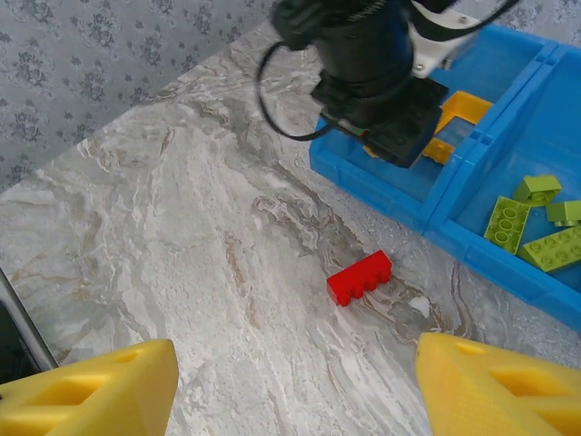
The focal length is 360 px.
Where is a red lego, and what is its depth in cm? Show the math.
Pixel: (361, 277)
Edge pixels: (331, 295), (390, 261)
Apparent span = √((390 - 331)² + (295 - 261)²) = 68 px
Real span ≈ 6.6 cm
Distance = focal length · real span / apparent span = 360 · 6.6 / 68 = 34.9 cm
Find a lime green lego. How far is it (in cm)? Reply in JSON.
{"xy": [509, 217], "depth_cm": 36.0}
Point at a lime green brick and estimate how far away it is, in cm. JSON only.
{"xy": [564, 213], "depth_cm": 35.1}
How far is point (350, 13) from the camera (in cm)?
17.7
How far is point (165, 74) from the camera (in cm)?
64.8
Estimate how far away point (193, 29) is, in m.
0.641
